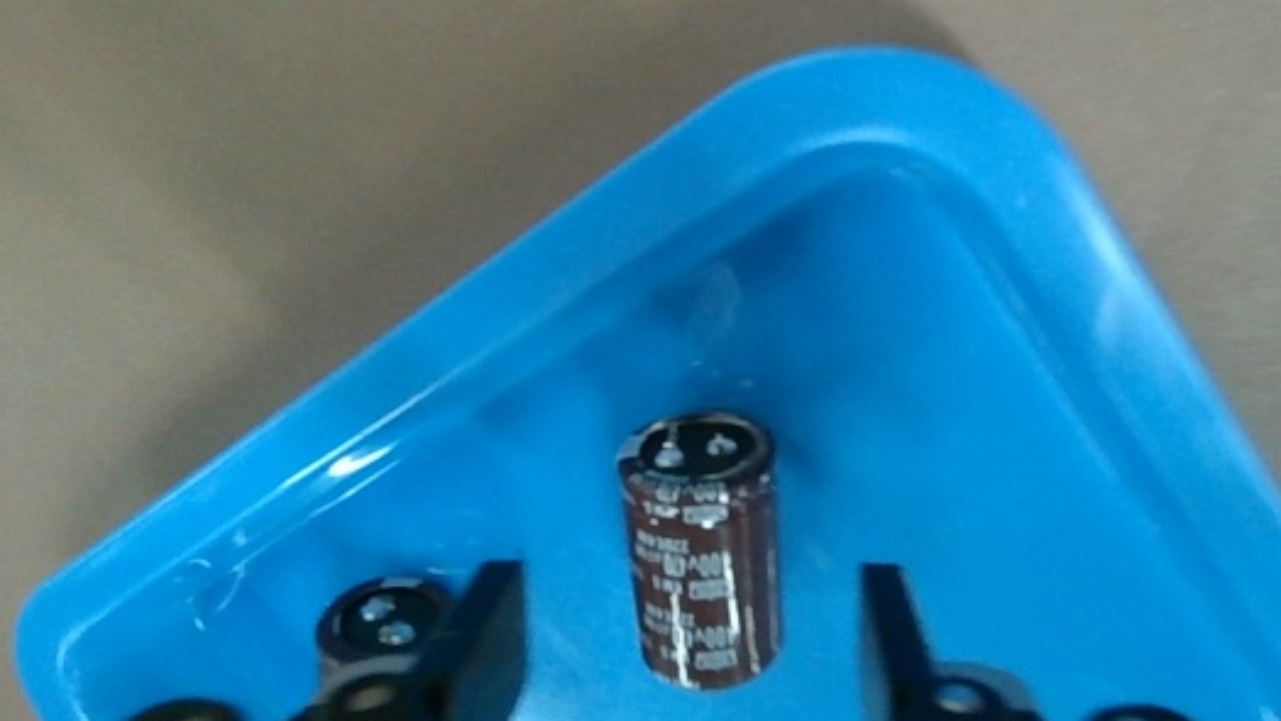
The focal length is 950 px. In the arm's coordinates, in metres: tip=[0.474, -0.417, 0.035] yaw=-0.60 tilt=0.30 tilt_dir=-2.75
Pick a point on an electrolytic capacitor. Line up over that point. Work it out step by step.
Electrolytic capacitor: pixel (700, 551)
Going straight down, the gripper lands at: (689, 642)
Offset right in the picture ~ 0.004 m
Offset up in the picture ~ 0.024 m
Picture right, in the arm's axes = (cos(yaw), sin(yaw)) = (cos(-0.60), sin(-0.60)) = (0.825, -0.565)
Picture up, in the arm's axes = (-sin(yaw), cos(yaw)) = (0.565, 0.825)
Move = offset right * picture right + offset up * picture up = 0.004 * (0.825, -0.565) + 0.024 * (0.565, 0.825) = (0.017, 0.018) m
Target = tip + move = (0.474, -0.417) + (0.017, 0.018) = (0.491, -0.399) m
Distance to move = sqrt(0.017**2 + 0.018**2) = 0.025 m
Lined up before the move (within 0.02 m)? 0.025 >= 0.02, so no
